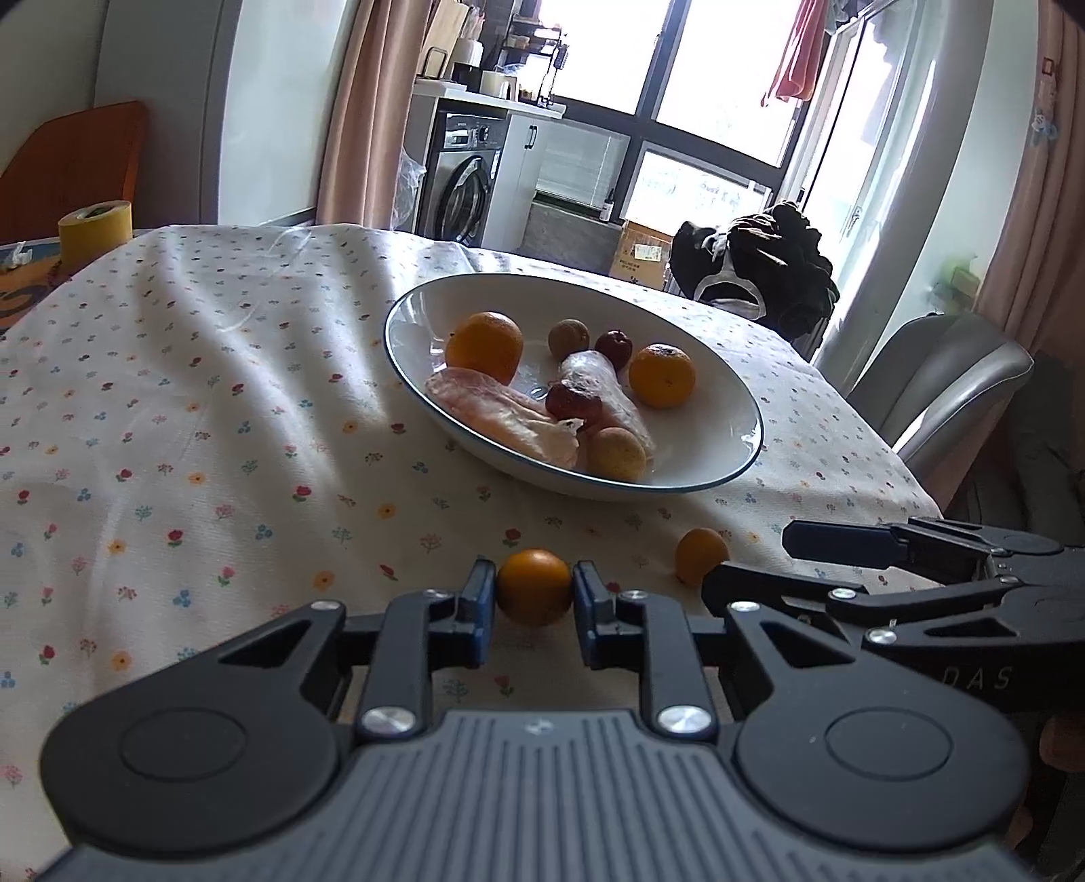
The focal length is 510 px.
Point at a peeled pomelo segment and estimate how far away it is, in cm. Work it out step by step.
Position in the image: (491, 408)
Edge pixels: (429, 378), (578, 450)
Span in the image = √((578 − 429)² + (450 − 378)²) = 165 px
Real span ≈ 7.3 cm
Depth = focal length × real span ÷ span in the image = 510 × 7.3 ÷ 165 = 22.6 cm
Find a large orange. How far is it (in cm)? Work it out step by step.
Position in the image: (487, 341)
Edge pixels: (452, 333), (520, 354)
Span in the image = √((520 − 452)² + (354 − 333)²) = 71 px
Real span ≈ 3.6 cm
Depth = focal length × real span ÷ span in the image = 510 × 3.6 ÷ 71 = 25.9 cm
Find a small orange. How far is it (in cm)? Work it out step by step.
Position in the image: (661, 372)
Edge pixels: (628, 375), (695, 375)
Span in the image = 695 − 628 = 67 px
Real span ≈ 4.1 cm
Depth = focal length × real span ÷ span in the image = 510 × 4.1 ÷ 67 = 31.2 cm
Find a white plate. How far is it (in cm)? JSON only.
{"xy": [710, 439], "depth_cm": 26.5}
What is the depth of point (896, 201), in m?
0.903
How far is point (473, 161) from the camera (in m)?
1.636
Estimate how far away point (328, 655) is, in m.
0.077
